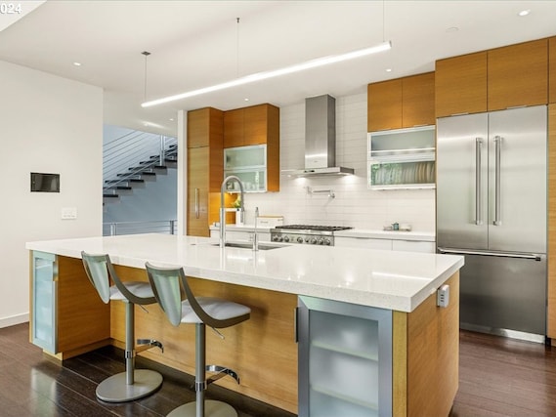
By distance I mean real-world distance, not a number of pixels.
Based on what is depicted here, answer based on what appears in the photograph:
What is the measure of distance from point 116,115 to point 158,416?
5.87 metres

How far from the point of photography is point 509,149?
3519mm

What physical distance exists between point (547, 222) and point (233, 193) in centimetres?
453

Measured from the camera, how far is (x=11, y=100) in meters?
4.18

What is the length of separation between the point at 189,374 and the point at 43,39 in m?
3.38

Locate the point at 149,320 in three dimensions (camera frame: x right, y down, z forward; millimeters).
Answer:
(-1048, 915, 2994)

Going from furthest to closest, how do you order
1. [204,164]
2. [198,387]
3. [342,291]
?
1. [204,164]
2. [198,387]
3. [342,291]

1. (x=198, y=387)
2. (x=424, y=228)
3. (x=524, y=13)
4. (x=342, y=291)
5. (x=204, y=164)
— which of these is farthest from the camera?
(x=204, y=164)

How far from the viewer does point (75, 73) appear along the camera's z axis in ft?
14.8

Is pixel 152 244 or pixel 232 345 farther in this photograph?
pixel 152 244

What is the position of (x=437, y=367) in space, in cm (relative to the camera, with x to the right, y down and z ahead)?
(83, 82, 186)

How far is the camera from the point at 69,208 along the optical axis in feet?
15.6

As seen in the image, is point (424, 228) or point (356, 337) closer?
point (356, 337)

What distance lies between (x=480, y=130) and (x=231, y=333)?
315 centimetres

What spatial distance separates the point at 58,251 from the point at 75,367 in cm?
95

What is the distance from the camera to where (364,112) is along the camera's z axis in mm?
5116

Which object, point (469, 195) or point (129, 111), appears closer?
point (469, 195)

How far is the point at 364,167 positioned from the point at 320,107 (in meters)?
1.07

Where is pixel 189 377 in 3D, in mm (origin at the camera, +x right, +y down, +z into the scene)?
(-658, 1255, 2720)

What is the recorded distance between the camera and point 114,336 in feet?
11.0

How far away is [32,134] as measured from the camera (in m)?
4.36

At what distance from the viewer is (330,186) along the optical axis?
17.9 feet

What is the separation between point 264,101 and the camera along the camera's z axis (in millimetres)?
5595
